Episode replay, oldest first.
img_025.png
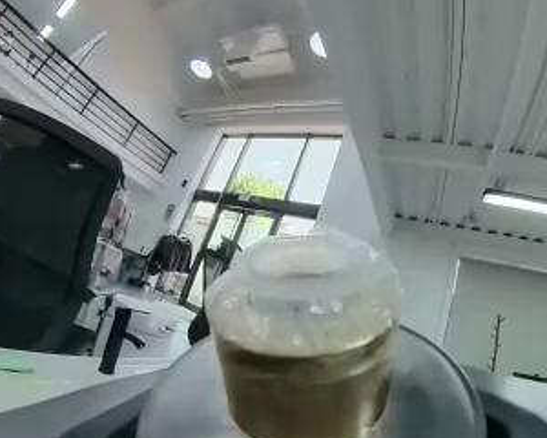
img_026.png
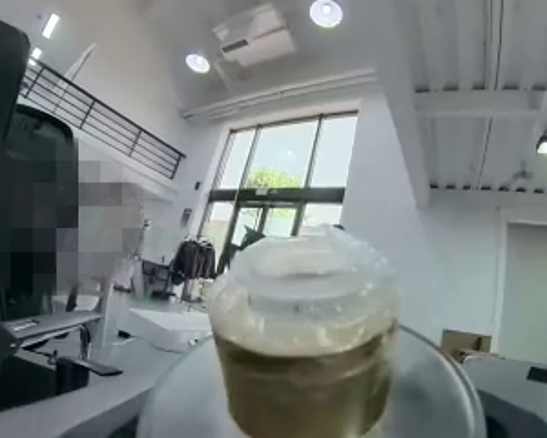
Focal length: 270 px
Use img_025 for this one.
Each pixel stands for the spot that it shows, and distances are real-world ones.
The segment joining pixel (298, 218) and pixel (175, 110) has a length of 4.60 m.
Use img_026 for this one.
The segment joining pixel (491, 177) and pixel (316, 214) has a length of 2.82 m.
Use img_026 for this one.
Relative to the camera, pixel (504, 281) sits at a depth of 2.63 m.
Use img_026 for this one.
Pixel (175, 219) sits 6.34 m from the camera.
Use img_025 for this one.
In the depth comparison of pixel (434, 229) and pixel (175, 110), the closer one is pixel (434, 229).
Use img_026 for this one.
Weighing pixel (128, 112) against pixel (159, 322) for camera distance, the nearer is pixel (159, 322).
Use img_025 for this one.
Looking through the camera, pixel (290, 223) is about 5.24 m away.
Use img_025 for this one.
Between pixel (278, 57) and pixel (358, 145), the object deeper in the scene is pixel (278, 57).
